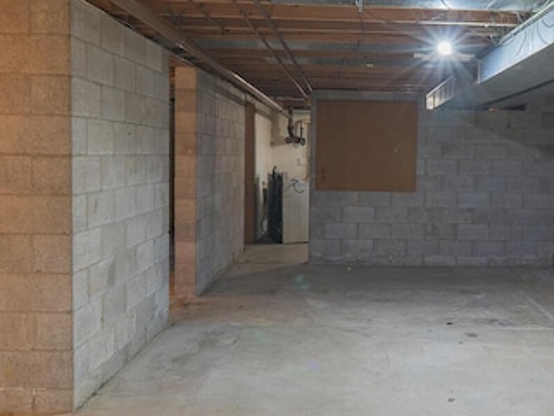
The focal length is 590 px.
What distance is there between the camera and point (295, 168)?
11122 mm

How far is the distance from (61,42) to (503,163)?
17.2ft

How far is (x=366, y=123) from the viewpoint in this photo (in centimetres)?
700

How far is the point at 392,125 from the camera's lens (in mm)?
6958

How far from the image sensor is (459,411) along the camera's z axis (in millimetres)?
2891

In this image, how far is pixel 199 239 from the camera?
567 cm

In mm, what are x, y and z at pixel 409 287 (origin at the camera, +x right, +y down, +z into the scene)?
(1328, 792, 5776)

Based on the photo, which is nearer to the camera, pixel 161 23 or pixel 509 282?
pixel 161 23

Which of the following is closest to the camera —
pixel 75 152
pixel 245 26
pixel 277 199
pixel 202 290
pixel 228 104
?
pixel 75 152

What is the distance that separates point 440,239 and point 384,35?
3.42 metres

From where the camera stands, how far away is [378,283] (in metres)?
5.97

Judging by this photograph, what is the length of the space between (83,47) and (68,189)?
73 cm

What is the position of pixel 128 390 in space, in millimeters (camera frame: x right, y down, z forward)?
(-780, 988, 3403)

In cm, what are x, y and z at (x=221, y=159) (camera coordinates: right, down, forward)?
(-57, -53, 659)

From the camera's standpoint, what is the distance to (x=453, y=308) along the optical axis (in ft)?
16.1

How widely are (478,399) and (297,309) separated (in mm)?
2167

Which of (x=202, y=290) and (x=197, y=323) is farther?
(x=202, y=290)

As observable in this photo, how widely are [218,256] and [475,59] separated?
338 cm

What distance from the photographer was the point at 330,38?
4333mm

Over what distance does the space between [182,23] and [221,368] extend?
226cm

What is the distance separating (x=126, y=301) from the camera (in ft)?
12.7

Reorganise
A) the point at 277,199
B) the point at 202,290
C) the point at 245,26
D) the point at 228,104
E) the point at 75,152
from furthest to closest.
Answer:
1. the point at 277,199
2. the point at 228,104
3. the point at 202,290
4. the point at 245,26
5. the point at 75,152

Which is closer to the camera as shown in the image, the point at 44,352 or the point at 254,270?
the point at 44,352
